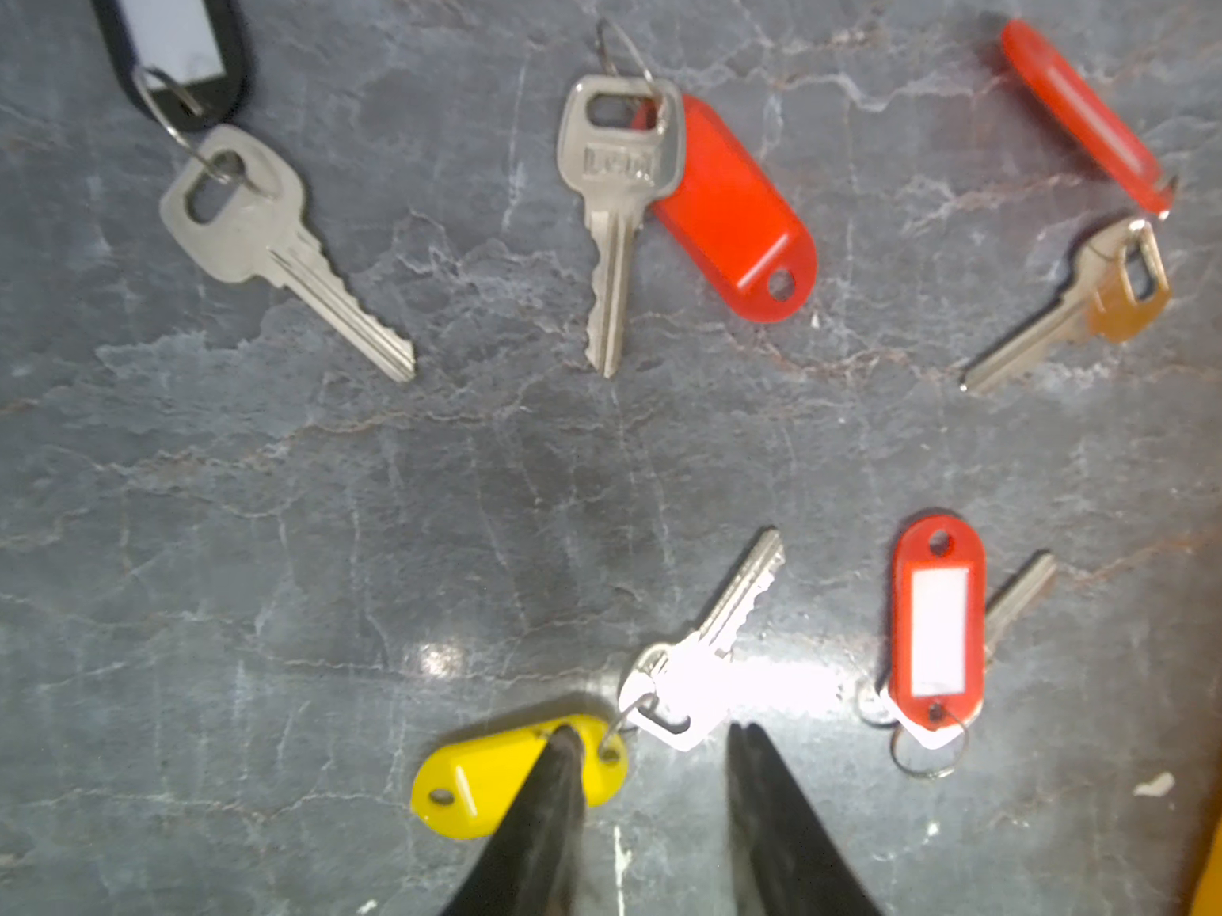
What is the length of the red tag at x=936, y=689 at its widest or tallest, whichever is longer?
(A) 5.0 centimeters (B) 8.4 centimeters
(A) 5.0 centimeters
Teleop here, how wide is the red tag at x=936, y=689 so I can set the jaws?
2.3 centimeters.
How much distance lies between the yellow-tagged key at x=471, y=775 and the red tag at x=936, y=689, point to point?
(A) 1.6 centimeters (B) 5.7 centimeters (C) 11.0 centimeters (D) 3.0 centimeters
(C) 11.0 centimeters
